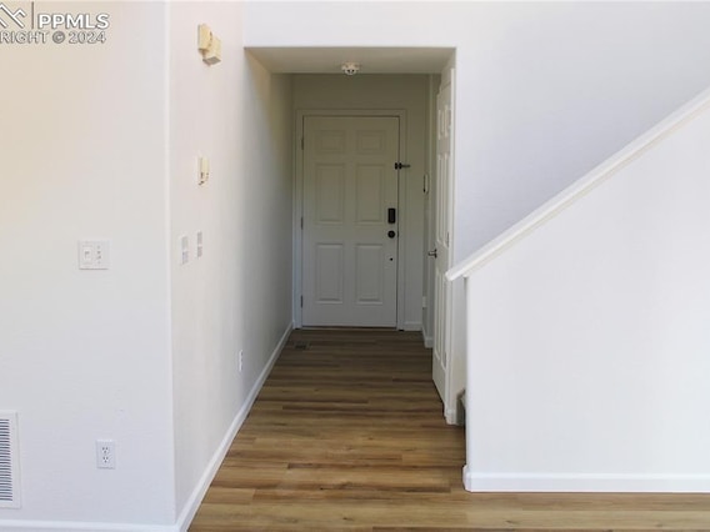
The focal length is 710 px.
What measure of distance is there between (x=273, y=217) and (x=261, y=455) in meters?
2.17

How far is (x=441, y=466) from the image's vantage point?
3.46 metres

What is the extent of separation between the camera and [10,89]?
98.3 inches

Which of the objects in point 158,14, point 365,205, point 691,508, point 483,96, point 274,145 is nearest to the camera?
point 158,14

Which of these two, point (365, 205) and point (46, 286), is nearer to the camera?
point (46, 286)

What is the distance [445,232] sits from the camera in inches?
170

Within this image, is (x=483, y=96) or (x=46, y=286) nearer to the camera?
(x=46, y=286)

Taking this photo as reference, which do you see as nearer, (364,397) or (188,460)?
(188,460)

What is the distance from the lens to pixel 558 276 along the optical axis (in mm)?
3066

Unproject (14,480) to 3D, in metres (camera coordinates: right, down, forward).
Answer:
(-1.29, 0.81, 2.66)

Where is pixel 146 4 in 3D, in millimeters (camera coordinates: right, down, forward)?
(-721, -908, 2447)

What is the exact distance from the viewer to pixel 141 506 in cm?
267

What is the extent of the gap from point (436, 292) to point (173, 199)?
2633mm

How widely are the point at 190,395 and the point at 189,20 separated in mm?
1488

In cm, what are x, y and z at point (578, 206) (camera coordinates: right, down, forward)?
(96, -25, 303)

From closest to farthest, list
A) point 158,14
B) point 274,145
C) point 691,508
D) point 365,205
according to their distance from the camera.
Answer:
point 158,14 < point 691,508 < point 274,145 < point 365,205

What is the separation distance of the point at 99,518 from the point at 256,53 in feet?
8.58

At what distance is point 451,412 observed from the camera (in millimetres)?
4061

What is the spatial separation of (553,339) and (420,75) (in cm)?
389

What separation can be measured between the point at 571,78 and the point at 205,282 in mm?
2293

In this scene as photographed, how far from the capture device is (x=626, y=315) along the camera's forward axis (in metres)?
3.07

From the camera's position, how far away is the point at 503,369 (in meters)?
3.11

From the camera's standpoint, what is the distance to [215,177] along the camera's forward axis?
3293 mm
